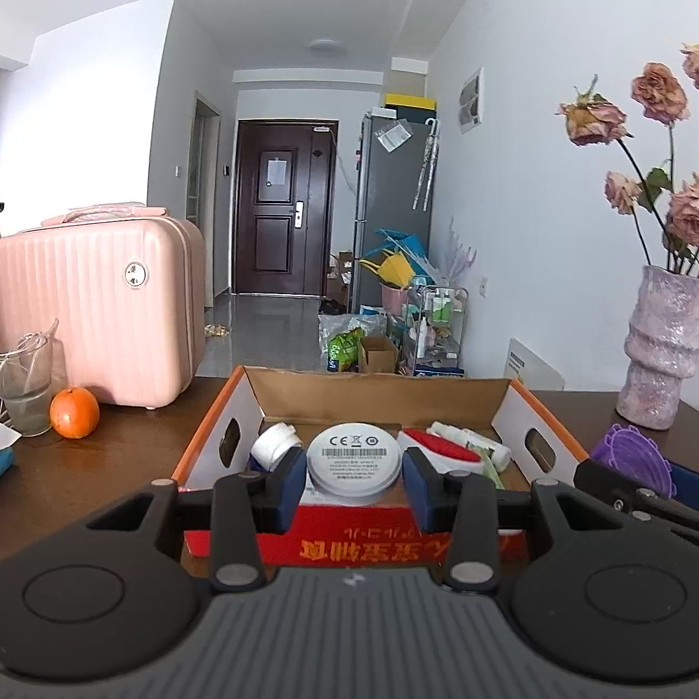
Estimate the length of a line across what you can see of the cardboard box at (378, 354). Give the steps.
True size ≈ 21.7 cm
Endpoints: (359, 354), (397, 354)
Size in pixels = 397 − 359 = 38 px
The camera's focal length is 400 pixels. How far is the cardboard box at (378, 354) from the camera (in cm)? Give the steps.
Depth = focal length × true size / size in pixels = 400 × 21.7 / 38 = 228.4 cm
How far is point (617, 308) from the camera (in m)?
0.87
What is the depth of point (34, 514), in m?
0.26
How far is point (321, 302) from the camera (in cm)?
443.4
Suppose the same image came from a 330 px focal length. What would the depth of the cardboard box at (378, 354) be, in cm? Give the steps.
Depth = focal length × true size / size in pixels = 330 × 21.7 / 38 = 188.4 cm
